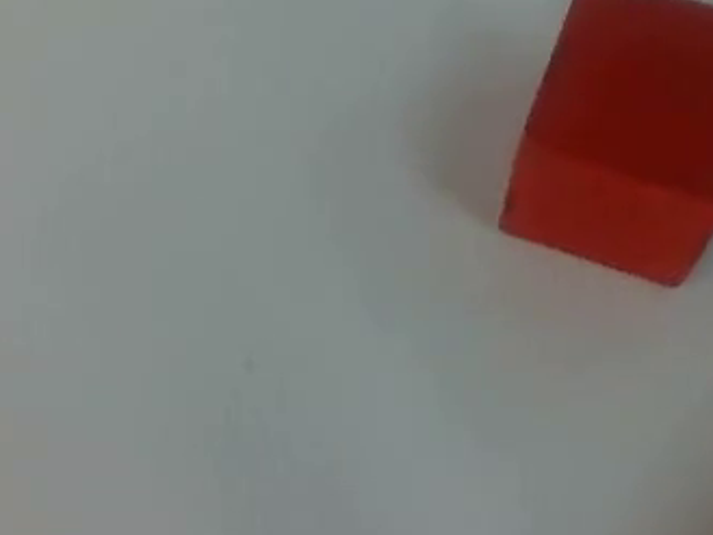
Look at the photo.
(1) Guess how far the point at <276, 92> is from the lens.
Options: 14 inches | 29 inches | 60 inches | 7 inches
Solution: 14 inches
(2) What distance separates the point at <278, 490> from the camera?
Options: 12 inches | 20 inches | 8 inches
Solution: 12 inches
(3) depth of the point at <711, 250>
Options: 9 inches | 13 inches | 6 inches
Solution: 13 inches
(4) Next: the point at <640, 154> or the point at <486, 118>, which is closer to the camera?
Options: the point at <640, 154> | the point at <486, 118>
Solution: the point at <640, 154>
